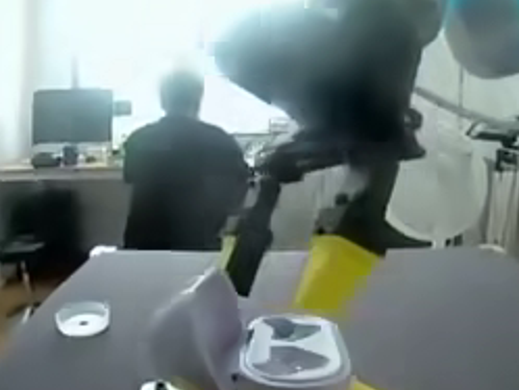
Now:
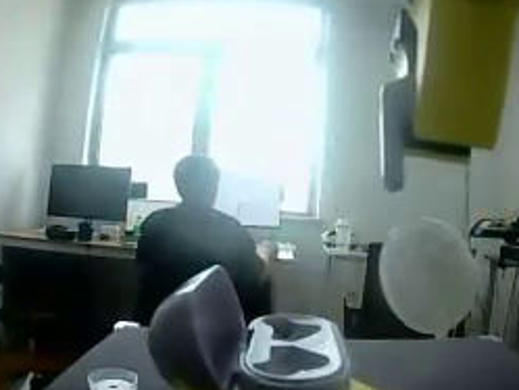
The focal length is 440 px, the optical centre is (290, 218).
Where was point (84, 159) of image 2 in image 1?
[67, 81]
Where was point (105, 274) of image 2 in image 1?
[93, 196]
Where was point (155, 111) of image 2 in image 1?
[135, 25]
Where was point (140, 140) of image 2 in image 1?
[126, 52]
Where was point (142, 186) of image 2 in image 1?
[126, 104]
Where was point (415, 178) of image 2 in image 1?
hidden
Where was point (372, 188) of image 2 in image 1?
hidden
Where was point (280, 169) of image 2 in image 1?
hidden
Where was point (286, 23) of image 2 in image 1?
out of view
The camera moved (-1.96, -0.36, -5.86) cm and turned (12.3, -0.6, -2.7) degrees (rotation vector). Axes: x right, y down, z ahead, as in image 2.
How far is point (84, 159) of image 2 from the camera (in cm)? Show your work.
In image 1: (67, 81)
Lens distortion: too large to triangulate
Depth ≈ 287.8 cm
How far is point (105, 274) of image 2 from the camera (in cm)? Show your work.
In image 1: (93, 196)
Lens distortion: too large to triangulate
Depth ≈ 245.8 cm
